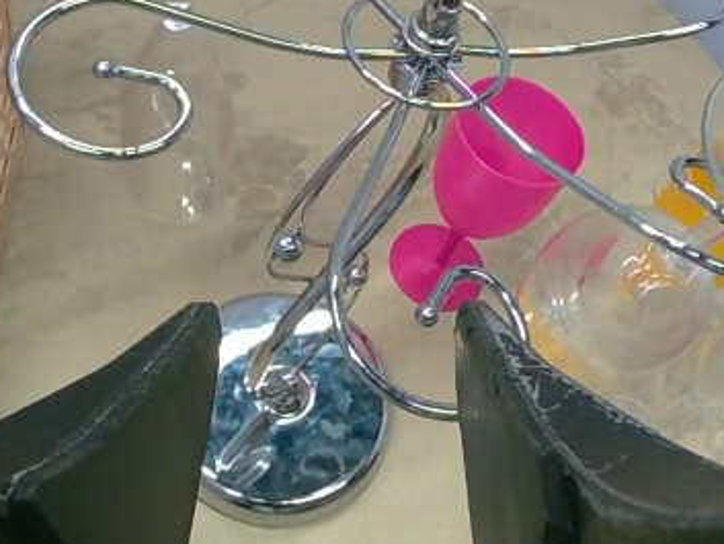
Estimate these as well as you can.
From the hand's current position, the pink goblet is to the right.
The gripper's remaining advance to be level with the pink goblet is 227 millimetres.
